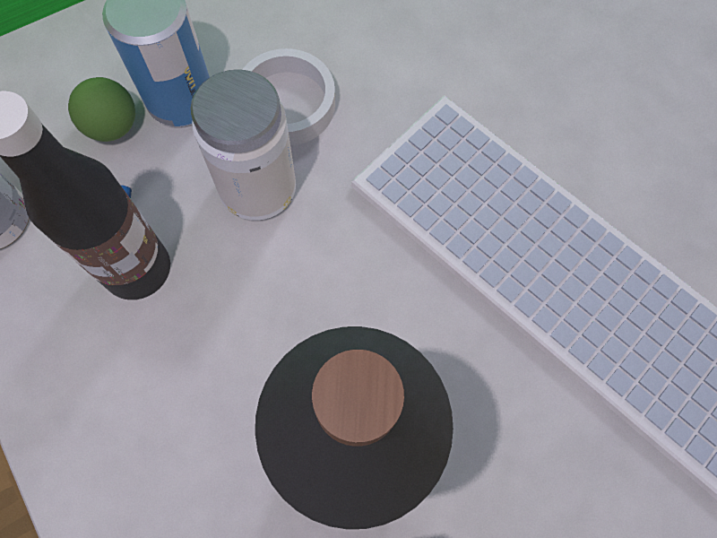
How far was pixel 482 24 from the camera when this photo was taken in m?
0.65

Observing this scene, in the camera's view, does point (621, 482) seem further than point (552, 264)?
No

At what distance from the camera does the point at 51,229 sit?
40.2 centimetres

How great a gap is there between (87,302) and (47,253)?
0.06 m

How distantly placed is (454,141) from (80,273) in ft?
1.17

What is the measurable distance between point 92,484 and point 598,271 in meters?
0.45

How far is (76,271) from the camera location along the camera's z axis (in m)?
0.54

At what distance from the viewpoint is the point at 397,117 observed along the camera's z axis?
1.983ft

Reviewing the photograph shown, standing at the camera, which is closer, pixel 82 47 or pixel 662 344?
pixel 662 344

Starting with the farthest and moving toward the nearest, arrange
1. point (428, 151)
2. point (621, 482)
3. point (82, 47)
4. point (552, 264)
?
point (82, 47)
point (428, 151)
point (552, 264)
point (621, 482)

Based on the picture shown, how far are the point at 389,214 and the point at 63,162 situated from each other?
10.86 inches

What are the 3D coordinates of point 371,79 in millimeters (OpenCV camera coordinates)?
(13, -188, 619)

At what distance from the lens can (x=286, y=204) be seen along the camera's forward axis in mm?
558

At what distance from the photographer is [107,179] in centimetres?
41.1

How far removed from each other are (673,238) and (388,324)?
0.897ft

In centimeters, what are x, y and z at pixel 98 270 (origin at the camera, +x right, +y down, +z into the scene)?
(-19.4, 0.1, 46.5)

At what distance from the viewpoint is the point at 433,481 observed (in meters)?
0.27

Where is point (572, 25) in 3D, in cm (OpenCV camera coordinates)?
(22.2, -25.3, 64.8)

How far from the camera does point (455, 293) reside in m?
0.54

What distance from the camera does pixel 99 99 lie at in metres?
0.54

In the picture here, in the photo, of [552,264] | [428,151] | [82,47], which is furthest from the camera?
[82,47]

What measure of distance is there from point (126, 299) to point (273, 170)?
17.2 centimetres
